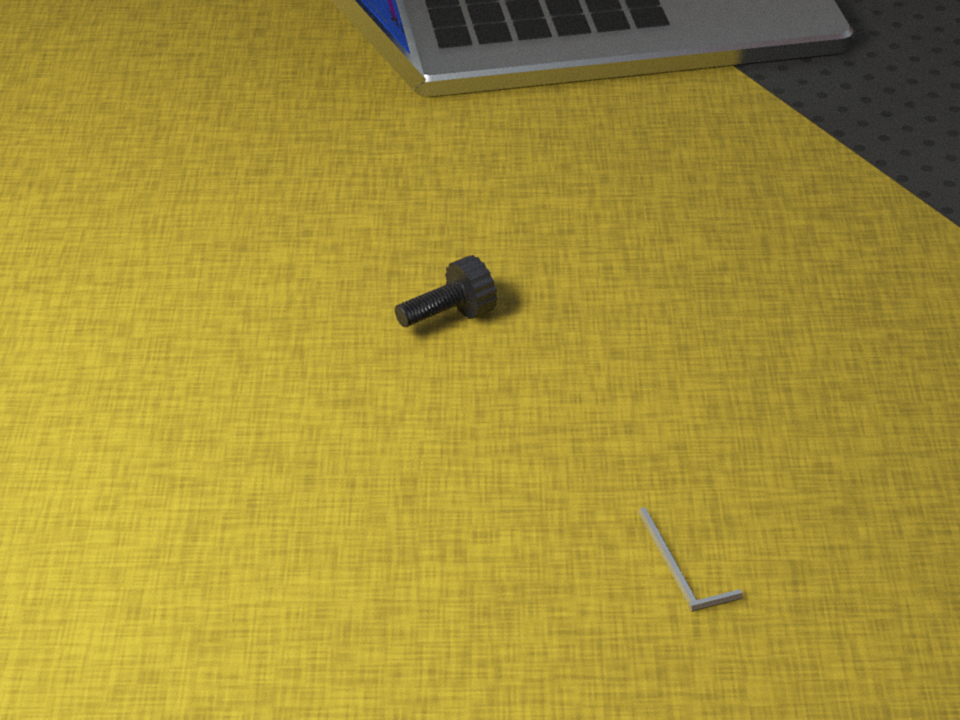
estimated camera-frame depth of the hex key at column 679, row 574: 0.676 meters
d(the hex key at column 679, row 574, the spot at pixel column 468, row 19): 0.363 meters
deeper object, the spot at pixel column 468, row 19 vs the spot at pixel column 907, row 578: The spot at pixel column 468, row 19
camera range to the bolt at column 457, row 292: 0.778 meters
